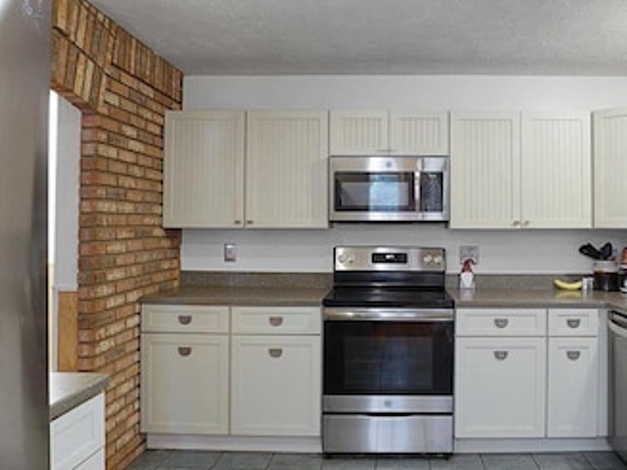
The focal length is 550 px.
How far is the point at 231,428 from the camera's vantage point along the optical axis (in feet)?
10.7

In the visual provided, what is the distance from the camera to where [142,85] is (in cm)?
337

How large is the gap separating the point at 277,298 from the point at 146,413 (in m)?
0.98

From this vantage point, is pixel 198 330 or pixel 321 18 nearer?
pixel 321 18

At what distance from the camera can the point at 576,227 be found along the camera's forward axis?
10.8 feet

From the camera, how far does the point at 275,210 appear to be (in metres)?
3.56

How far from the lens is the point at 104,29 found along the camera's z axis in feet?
9.51

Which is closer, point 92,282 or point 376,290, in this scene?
point 92,282

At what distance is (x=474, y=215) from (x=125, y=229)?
205cm

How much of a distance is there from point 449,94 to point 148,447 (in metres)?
2.87

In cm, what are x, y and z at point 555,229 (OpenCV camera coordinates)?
(159, -4, 339)

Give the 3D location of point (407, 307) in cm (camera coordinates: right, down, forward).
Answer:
(54, 41, 303)

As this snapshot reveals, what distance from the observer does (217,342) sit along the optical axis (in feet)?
10.7

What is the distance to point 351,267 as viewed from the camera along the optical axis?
363 centimetres

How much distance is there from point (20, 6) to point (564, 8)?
2305 mm

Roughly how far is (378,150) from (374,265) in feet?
2.48

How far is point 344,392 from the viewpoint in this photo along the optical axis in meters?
3.10

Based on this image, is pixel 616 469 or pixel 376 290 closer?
pixel 616 469

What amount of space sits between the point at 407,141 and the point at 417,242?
69 centimetres

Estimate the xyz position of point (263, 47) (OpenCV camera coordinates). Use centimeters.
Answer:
(-26, -107, 320)

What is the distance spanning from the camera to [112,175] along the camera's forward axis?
10.1 feet
